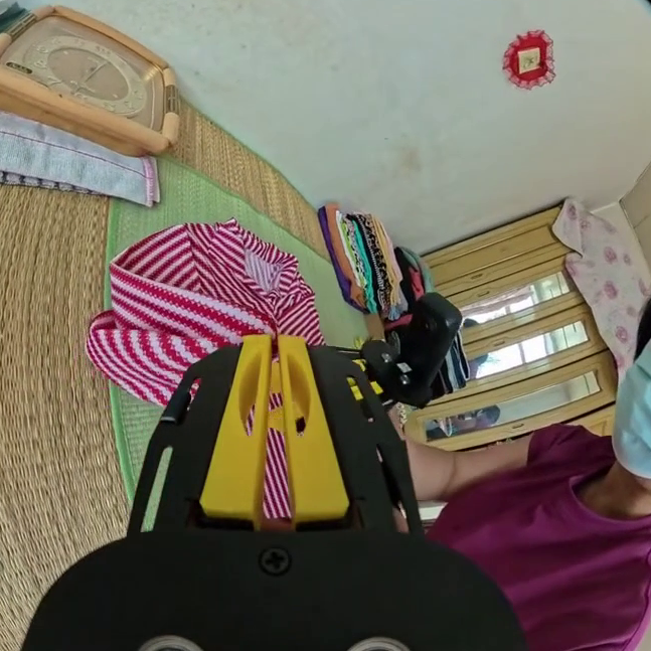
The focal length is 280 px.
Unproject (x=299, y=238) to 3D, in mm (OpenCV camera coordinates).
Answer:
(-113, -402, 1288)

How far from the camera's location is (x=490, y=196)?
6.864ft

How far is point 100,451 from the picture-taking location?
0.288m

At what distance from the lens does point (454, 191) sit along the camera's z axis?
1926 mm

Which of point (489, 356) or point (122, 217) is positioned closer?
point (122, 217)

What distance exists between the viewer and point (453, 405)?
2742 mm

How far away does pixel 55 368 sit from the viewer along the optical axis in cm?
26.8

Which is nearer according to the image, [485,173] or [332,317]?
[332,317]

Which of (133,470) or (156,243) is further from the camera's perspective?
(156,243)

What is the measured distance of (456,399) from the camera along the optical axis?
8.975ft

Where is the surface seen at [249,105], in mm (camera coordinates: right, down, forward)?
(-252, -857, 882)

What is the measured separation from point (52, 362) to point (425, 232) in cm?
274.9

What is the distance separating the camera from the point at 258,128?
1010 mm

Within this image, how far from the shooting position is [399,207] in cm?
197.7

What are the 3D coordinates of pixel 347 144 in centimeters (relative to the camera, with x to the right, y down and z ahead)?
(13.9, -89.2, 126.0)

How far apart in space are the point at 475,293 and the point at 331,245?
6.084ft

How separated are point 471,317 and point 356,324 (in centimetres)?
169.6

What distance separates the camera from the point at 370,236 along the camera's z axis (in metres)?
1.620

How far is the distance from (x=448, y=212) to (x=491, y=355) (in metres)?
1.453

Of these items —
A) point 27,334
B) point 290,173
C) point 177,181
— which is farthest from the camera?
point 290,173

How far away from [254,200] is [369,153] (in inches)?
30.30

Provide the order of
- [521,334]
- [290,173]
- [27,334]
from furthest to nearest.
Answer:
[521,334], [290,173], [27,334]

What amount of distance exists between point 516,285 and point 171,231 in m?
3.077
